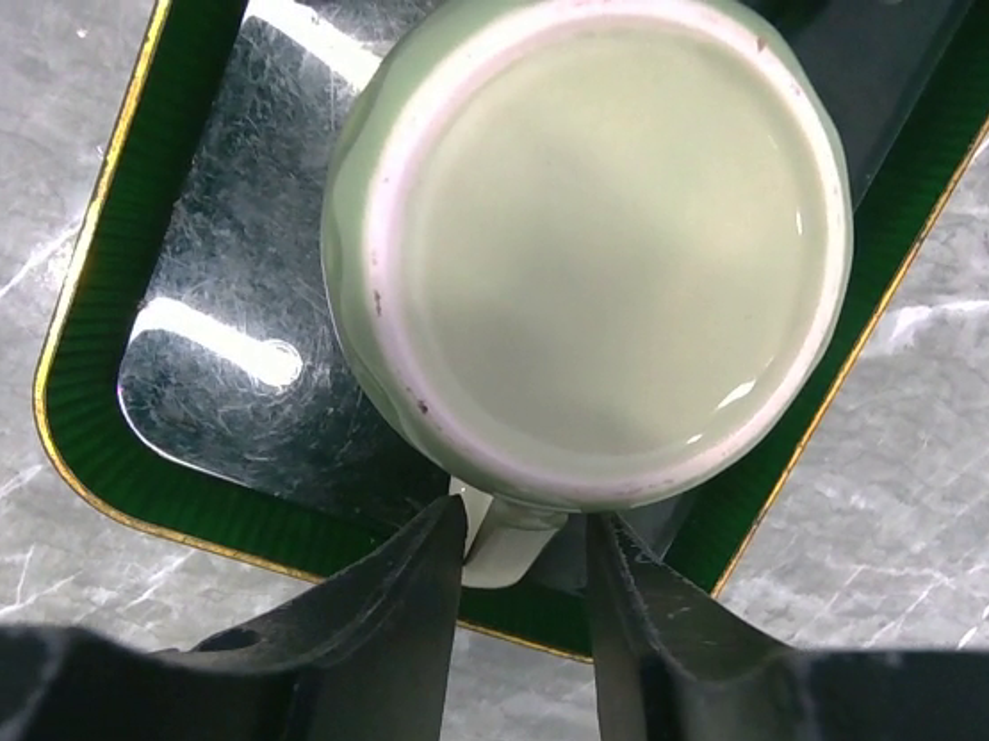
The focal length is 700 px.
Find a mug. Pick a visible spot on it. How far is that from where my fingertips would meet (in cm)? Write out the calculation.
Where the fingertips would meet: pixel (523, 515), depth ≈ 14.9 cm
Mug: pixel (587, 221), depth ≈ 9.4 cm
Forward = object depth - fingertip depth = 9.4 - 14.9 = -5.5 cm
Right of the fingertips ≈ 1.1 cm
Down from the fingertips ≈ -4.6 cm
Straight-line distance = √(forward² + right² + down²) = √((-5.5)² + 1.1² + (-4.6)²) = 7.3 cm
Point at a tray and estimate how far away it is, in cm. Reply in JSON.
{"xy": [204, 414], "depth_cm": 17.9}
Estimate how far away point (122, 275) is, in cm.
15.7
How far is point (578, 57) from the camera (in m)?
0.089
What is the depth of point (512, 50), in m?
0.088
